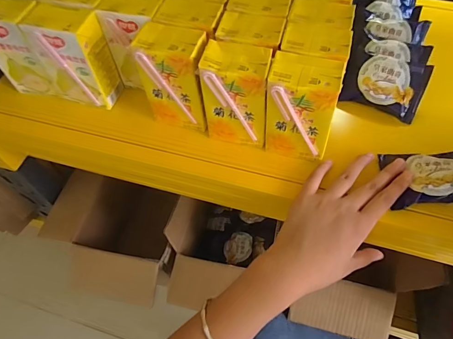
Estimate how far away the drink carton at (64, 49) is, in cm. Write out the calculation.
Edges: (40, 2), (110, 109)
Actual size: about 14.4 cm
Size in the image = sqrt((110 - 40)^2 + (109 - 2)^2) = 128 px
Focal length: about 350 px
Distance from the camera = focal length * actual size / size in the image = 350 * 14.4 / 128 = 39.4 cm
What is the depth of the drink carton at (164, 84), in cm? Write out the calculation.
Edges: (168, 24), (169, 124)
Actual size: about 10.6 cm
Size in the image = sqrt((169 - 168)^2 + (124 - 24)^2) = 100 px
Distance from the camera = focal length * actual size / size in the image = 350 * 10.6 / 100 = 37.1 cm
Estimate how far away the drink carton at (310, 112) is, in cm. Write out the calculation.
Edges: (308, 56), (290, 155)
Actual size: about 10.1 cm
Size in the image = sqrt((308 - 290)^2 + (155 - 56)^2) = 101 px
Distance from the camera = focal length * actual size / size in the image = 350 * 10.1 / 101 = 35.0 cm
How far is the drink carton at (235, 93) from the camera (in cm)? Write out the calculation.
Edges: (235, 42), (235, 143)
Actual size: about 10.4 cm
Size in the image = 143 - 42 = 101 px
Distance from the camera = focal length * actual size / size in the image = 350 * 10.4 / 101 = 36.0 cm
